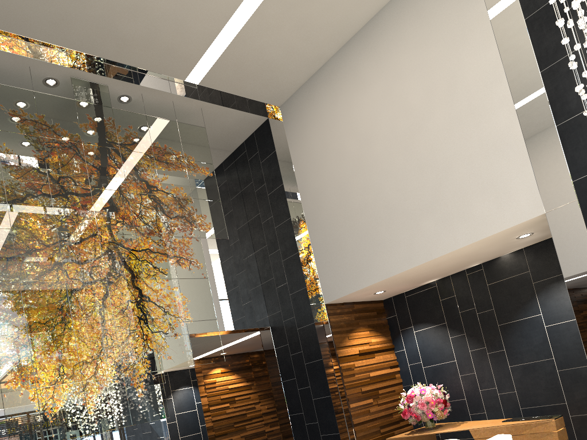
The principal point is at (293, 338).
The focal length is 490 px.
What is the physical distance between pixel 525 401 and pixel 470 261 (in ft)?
6.39

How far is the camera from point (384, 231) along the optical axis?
6.27 m

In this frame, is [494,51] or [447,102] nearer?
[494,51]

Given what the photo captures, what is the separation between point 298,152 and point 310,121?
462 mm

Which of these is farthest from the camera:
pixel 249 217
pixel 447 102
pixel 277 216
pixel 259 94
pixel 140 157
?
pixel 249 217

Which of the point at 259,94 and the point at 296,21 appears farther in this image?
the point at 259,94

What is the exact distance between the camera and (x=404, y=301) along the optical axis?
25.3 ft

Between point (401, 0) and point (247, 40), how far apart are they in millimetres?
1875

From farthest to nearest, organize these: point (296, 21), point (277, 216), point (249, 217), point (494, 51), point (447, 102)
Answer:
point (249, 217), point (277, 216), point (296, 21), point (447, 102), point (494, 51)

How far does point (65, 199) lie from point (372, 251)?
3745 millimetres

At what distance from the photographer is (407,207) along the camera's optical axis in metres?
5.98

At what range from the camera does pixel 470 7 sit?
17.0 feet

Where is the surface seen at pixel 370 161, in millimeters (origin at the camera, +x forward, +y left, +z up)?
(6346, -983, 2272)

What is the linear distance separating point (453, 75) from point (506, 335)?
10.6ft

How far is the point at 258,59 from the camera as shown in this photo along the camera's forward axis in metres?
6.42

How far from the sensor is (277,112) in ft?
25.0

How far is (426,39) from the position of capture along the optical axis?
5590mm

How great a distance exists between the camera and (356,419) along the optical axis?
23.2 ft

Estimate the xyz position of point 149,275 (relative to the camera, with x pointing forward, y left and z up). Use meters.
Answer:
(6.05, 1.76, 0.78)

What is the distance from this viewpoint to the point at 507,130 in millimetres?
4996

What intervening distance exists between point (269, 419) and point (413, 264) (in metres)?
6.37

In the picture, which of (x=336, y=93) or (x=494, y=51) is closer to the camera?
(x=494, y=51)

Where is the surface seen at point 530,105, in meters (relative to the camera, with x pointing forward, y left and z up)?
(4.80, -2.30, 2.27)
